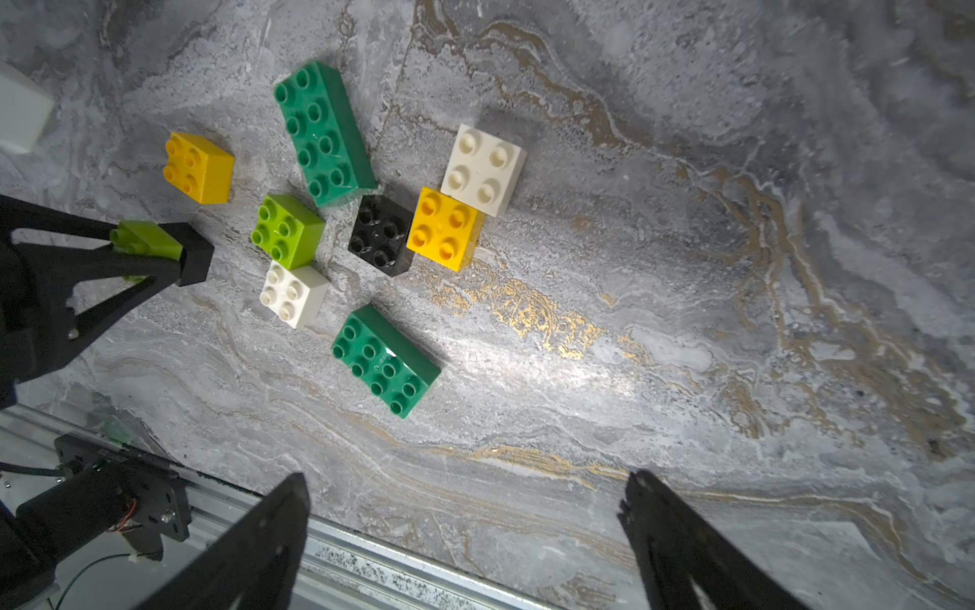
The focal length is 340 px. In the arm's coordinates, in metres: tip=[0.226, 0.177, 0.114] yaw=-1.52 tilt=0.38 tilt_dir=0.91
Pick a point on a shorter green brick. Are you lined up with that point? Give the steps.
Shorter green brick: pixel (381, 357)
Where the gripper would land: (530, 351)
Gap right in the picture ≈ -0.087 m
Gap up in the picture ≈ -0.008 m
Picture right, in the arm's axes = (cos(yaw), sin(yaw)) = (cos(-1.52), sin(-1.52)) = (0.051, -0.999)
Picture up, in the arm's axes = (-sin(yaw), cos(yaw)) = (0.999, 0.051)
Move = gap right * picture right + gap up * picture up = -0.087 * (0.051, -0.999) + (-0.008) * (0.999, 0.051) = (-0.012, 0.087) m
New position = tip + move = (0.226, 0.177) + (-0.012, 0.087) = (0.214, 0.264) m
Length of the move = sqrt((-0.012)^2 + 0.087^2) = 0.088 m
Lined up (within 0.02 m)? 0.088 >= 0.02, so no
